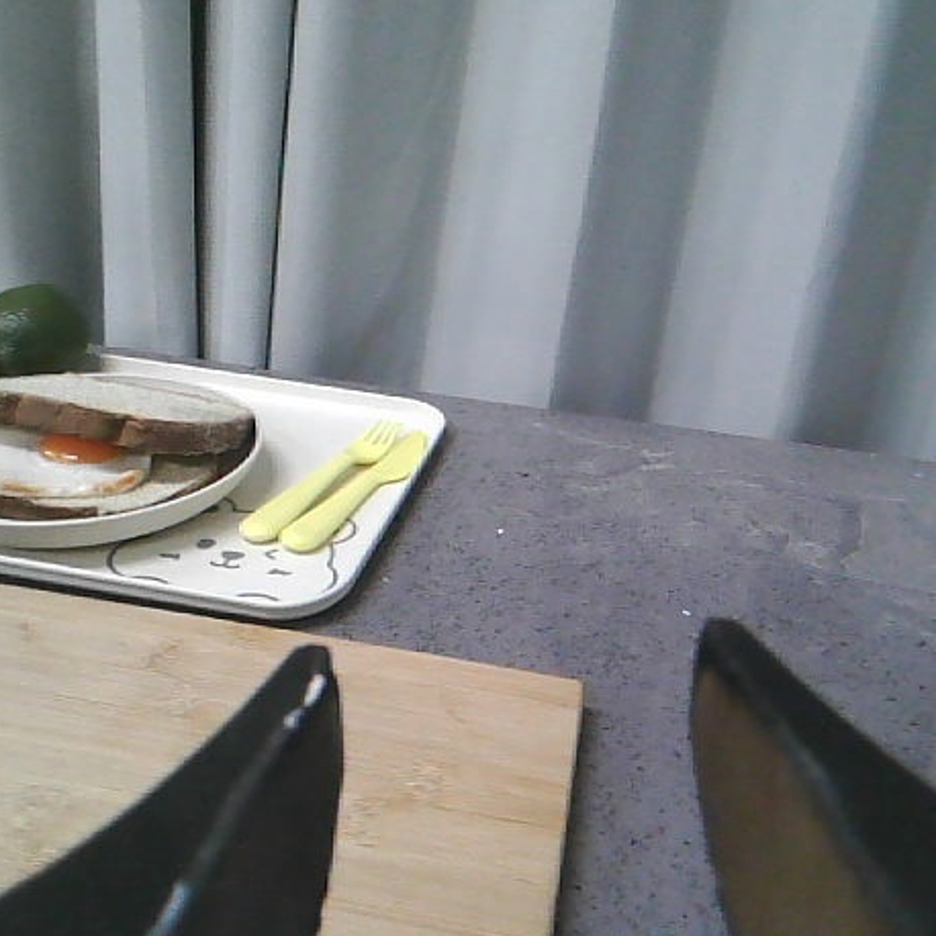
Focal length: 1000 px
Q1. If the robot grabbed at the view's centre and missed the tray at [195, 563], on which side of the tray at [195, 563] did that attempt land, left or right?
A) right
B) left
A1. A

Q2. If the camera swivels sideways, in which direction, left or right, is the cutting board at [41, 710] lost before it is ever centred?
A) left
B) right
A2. B

